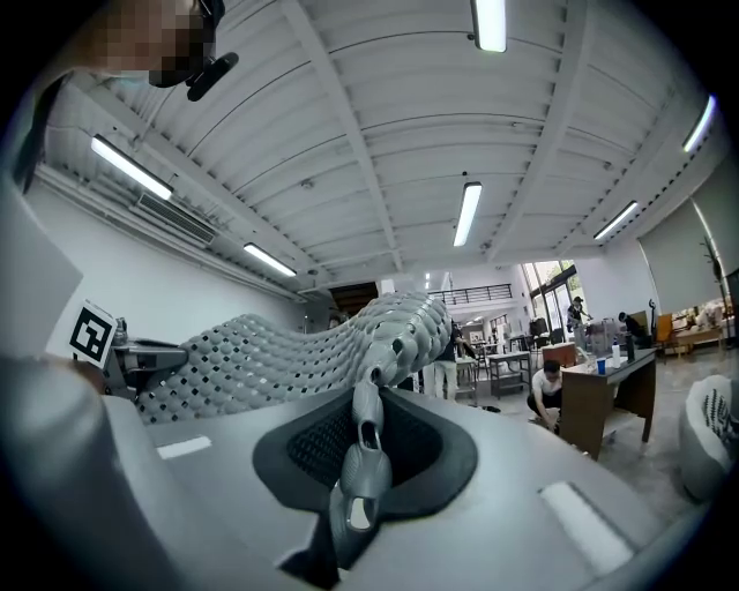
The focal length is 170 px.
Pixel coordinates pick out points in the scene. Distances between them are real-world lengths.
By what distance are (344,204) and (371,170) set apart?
701 mm

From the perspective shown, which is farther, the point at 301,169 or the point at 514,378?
the point at 514,378

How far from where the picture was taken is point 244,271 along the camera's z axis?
296.1 centimetres

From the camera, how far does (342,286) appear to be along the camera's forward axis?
180.03 inches

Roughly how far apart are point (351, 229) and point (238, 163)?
1.731m

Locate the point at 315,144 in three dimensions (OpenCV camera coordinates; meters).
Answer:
(-0.508, -1.446, 1.301)

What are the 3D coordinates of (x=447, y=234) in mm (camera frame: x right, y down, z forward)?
(1334, -1086, 2768)

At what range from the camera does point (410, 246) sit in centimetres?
294.3

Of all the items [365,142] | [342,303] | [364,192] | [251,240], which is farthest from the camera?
[342,303]

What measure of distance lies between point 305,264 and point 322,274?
607 mm

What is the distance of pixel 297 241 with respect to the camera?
279.7cm

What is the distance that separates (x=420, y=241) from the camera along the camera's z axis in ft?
9.776

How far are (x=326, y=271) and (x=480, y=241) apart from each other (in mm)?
3281

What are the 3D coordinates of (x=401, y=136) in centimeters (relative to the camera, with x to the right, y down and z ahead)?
(29.0, -148.9, 126.3)

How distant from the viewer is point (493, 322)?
15.650ft

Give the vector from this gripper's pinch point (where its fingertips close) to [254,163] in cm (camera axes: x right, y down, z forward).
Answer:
(-118.5, -145.0, 124.4)

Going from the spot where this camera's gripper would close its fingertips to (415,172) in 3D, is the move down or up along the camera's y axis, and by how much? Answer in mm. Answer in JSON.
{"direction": "up", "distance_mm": 1432}

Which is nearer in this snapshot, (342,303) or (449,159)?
(449,159)

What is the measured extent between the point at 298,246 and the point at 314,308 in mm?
2419

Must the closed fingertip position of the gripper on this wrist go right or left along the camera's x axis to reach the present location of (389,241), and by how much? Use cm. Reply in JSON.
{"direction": "right", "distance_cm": 32.2}

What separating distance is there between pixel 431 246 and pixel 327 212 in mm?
1963

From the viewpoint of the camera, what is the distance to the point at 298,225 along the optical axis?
241.1 centimetres

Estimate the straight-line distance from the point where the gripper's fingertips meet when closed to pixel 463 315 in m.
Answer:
5.806

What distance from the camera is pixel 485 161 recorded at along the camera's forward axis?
1399 millimetres

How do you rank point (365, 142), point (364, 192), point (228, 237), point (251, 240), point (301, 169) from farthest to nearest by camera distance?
point (251, 240) → point (228, 237) → point (364, 192) → point (301, 169) → point (365, 142)

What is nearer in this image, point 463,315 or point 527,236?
point 527,236

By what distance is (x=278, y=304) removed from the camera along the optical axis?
4.345 meters
